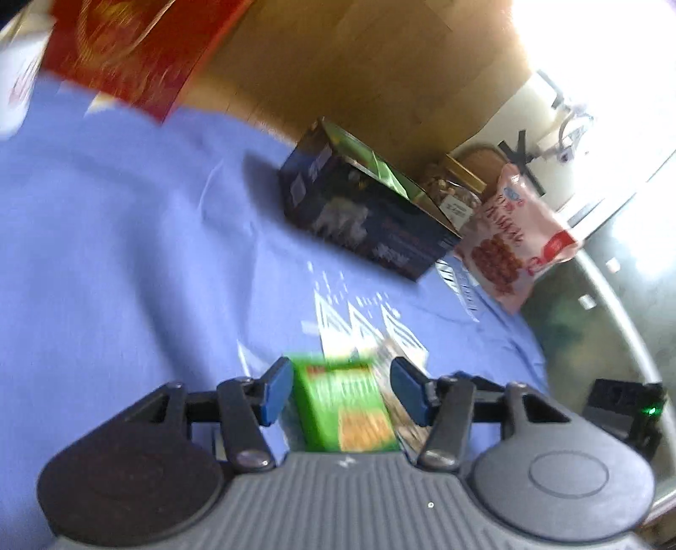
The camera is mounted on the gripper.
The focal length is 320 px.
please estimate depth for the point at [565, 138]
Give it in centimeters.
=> 45.1 cm
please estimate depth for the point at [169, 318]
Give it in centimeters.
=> 14.6 cm
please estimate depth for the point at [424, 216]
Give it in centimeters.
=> 32.4 cm
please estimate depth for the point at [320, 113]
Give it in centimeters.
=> 41.0 cm
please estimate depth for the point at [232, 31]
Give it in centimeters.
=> 28.0 cm
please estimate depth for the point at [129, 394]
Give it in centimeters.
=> 11.1 cm
